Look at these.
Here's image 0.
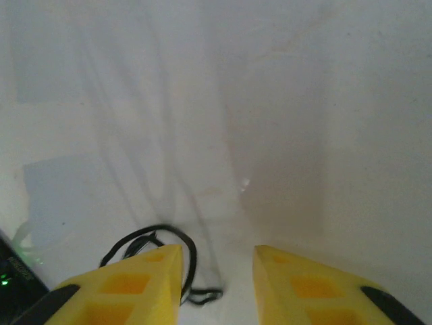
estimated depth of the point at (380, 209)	71 mm.
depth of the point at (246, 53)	82 mm.
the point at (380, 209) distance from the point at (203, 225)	64 mm.
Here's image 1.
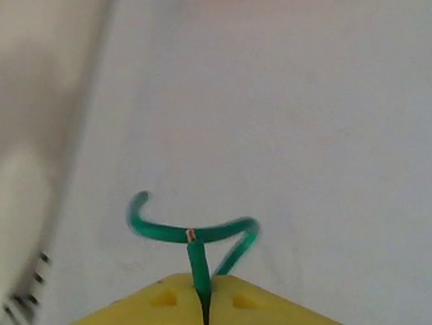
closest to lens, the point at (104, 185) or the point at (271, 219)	The point at (271, 219).
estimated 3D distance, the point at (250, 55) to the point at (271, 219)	138 mm.
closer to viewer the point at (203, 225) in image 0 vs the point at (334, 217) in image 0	The point at (334, 217) in image 0.
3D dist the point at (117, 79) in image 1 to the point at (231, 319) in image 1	524 mm.
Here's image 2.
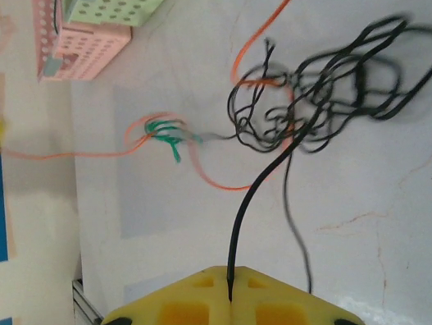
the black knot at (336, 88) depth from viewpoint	174 mm.
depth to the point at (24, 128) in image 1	672 mm.
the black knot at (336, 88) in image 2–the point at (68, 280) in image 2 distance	802 mm.
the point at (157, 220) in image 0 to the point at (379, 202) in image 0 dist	92 mm.
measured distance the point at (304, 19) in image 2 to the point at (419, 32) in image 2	69 mm.
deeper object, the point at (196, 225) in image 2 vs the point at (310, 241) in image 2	The point at (196, 225) in image 2.
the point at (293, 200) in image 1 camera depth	342 mm.
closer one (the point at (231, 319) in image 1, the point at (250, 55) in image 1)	The point at (231, 319) in image 1.
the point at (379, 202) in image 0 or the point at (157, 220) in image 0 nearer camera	The point at (379, 202) in image 0.
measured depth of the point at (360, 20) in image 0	64 mm.
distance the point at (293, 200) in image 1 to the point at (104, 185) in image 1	273 mm.
